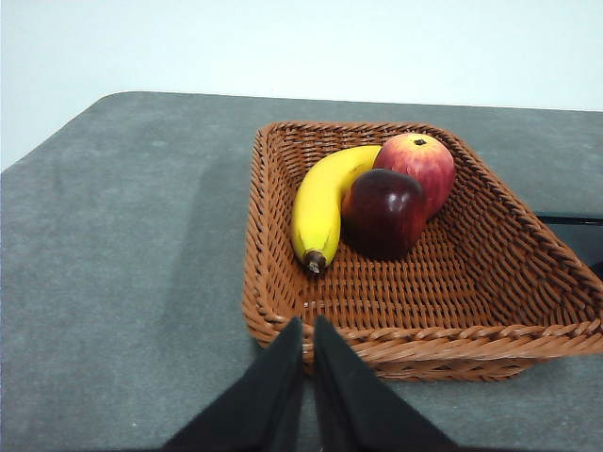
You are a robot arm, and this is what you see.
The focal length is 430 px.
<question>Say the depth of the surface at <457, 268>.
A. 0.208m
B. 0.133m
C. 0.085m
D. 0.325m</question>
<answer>D</answer>
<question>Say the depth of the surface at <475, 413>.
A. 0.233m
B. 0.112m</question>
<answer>A</answer>
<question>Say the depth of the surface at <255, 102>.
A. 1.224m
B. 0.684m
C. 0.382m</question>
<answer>B</answer>
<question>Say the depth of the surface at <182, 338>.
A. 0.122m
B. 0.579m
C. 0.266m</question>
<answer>C</answer>
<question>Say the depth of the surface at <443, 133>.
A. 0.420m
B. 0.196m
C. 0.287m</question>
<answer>A</answer>
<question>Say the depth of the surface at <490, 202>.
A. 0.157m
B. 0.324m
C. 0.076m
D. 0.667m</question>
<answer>B</answer>
